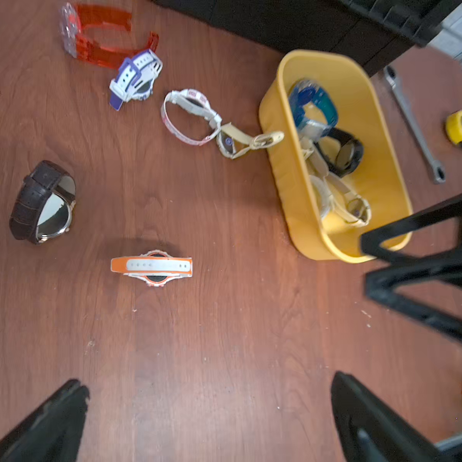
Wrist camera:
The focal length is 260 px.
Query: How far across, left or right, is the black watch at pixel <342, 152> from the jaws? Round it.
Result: Right 7in
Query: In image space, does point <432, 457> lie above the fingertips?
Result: No
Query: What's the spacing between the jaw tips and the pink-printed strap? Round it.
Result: 11in
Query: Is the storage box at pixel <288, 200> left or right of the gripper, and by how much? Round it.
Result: Right 4in
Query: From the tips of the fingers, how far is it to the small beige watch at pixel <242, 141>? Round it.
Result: 10in
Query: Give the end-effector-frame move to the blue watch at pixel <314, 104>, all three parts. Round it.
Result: Right 6in, then up 3in, then forward 14in
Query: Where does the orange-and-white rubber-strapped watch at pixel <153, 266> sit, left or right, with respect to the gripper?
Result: Left
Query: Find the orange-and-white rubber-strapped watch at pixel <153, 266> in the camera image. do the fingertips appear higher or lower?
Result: Lower
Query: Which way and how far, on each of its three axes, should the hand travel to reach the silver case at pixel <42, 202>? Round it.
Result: Left 5in, then up 1in, then forward 5in
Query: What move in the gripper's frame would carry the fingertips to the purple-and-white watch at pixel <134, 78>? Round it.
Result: Left 3in, then up 4in, then forward 9in
